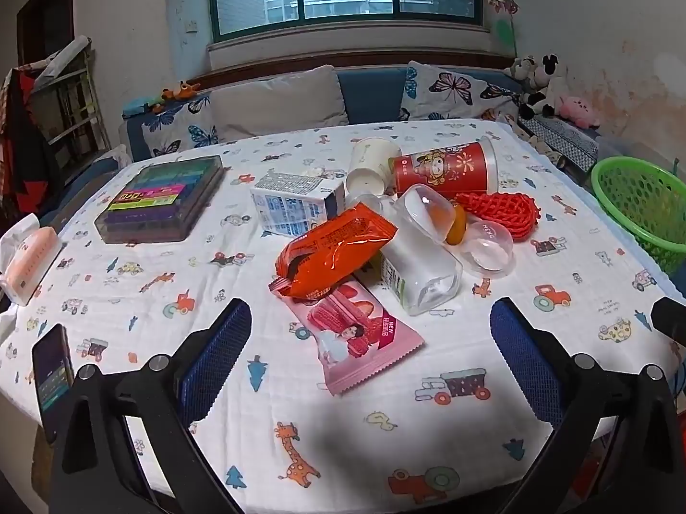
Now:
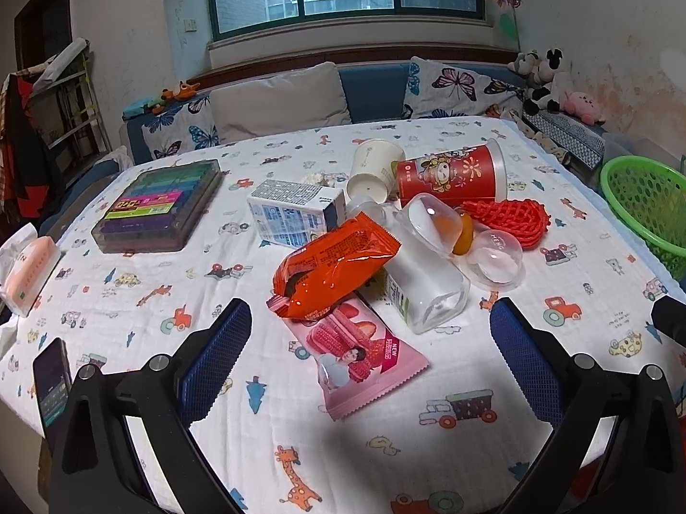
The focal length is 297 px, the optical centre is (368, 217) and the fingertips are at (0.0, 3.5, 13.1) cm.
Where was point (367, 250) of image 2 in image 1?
[366, 235]
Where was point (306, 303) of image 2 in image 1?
[308, 283]
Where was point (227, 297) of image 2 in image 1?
[228, 285]
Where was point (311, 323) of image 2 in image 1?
[312, 302]
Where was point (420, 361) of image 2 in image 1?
[415, 339]
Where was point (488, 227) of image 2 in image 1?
[480, 219]
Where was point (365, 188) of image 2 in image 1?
[363, 182]
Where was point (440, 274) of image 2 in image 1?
[435, 261]
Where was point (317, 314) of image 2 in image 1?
[317, 293]
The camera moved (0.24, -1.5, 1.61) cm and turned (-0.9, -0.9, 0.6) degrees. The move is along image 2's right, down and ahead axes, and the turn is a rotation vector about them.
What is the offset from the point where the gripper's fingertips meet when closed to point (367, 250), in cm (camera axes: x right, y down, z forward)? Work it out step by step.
Match in image 1: (366, 235)
Lens distortion: small
Without the rotation = (366, 235) rotated by (0.9, 0.9, -0.6) degrees = (371, 230)
Parallax in y = 230 - 250 = -20 px
Pixels from centre = 230 - 217 = 13 px
Depth = (focal length * move down - pixels from centre * move ahead) / parallax = (297 * (-1.5) - 13 * 1.61) / (-20) = (-445.5 - 20.93) / (-20) = -466.43 / (-20) = 23.3 cm
Right of the camera = (x - centre x) * depth / focal length = (367 - 368) * 23.3 / 297 = -0.1 cm
Down from the camera = (y - centre y) * depth / focal length = (250 - 217) * 23.3 / 297 = 2.6 cm
From the fingertips = (right, down, depth) - fingertips = (-0.1, 2.6, 23.3) - (0.0, 3.5, 13.1) = (-0.1, -0.9, 10.2) cm
If I closed now, would that point be between the fingertips? no
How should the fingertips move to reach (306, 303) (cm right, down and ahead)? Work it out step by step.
Match in image 1: (308, 283)
Lens distortion: too large to triangulate
Depth: about 20.9 cm
Right of the camera: about -4.5 cm
Down from the camera: about 6.3 cm
From the fingertips = (right, down, depth) - fingertips = (-4.5, 6.3, 20.9) - (0.0, 3.5, 13.1) = (-4.5, 2.8, 7.8) cm
If I closed now, would that point be between the fingertips? no
